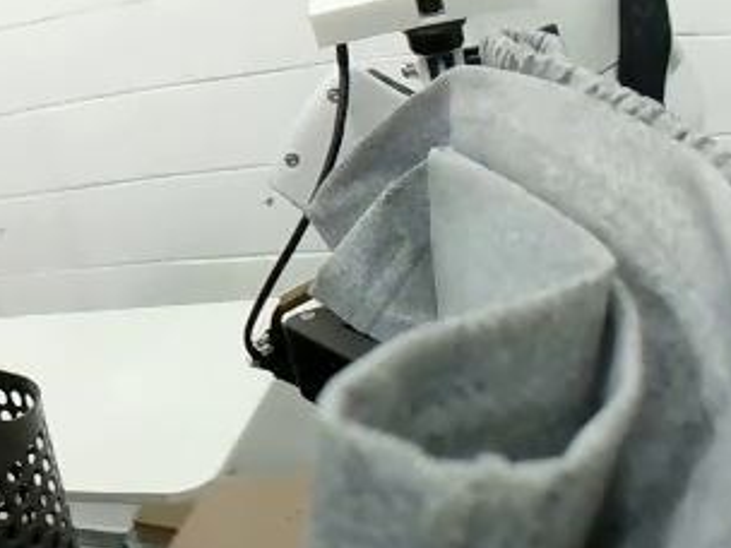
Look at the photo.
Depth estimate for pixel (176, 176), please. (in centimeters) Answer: 180.6 cm
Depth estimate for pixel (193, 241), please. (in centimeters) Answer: 183.9 cm
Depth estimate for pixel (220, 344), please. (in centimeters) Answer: 121.9 cm
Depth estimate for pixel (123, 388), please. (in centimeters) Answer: 111.3 cm
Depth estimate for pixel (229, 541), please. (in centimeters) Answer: 76.2 cm
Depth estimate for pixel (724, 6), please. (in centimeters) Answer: 161.4 cm
